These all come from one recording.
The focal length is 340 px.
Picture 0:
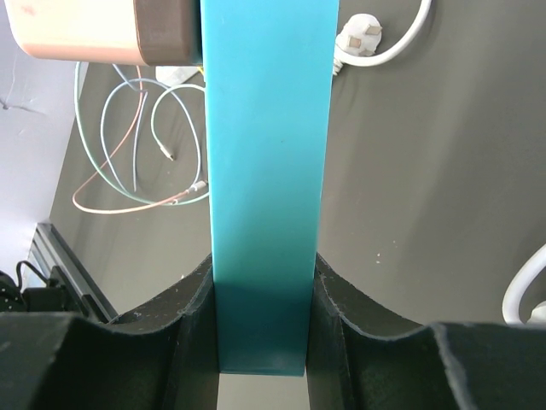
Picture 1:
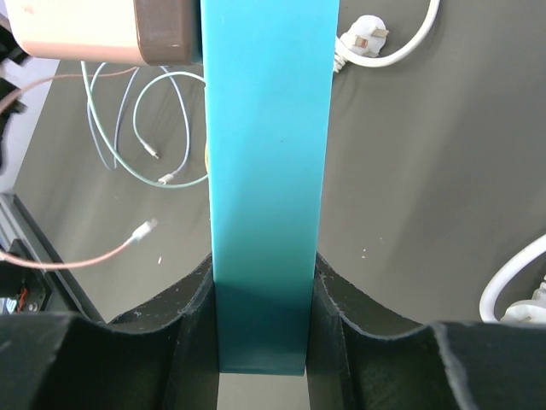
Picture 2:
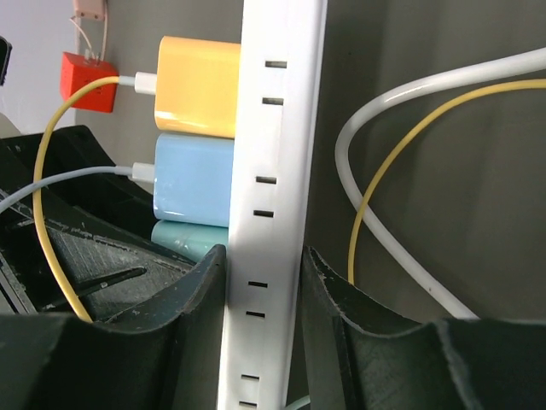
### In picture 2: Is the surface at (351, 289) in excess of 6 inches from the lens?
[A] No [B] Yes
[A]

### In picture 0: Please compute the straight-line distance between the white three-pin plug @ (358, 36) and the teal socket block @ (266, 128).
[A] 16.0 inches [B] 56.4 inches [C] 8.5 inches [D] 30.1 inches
[C]

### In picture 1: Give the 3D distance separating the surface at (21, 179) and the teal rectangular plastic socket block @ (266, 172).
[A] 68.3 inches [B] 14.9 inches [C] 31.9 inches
[C]

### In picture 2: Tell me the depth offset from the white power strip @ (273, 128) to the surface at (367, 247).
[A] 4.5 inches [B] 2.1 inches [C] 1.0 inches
[B]

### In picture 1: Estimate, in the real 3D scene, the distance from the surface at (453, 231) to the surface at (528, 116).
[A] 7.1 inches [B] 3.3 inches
[B]

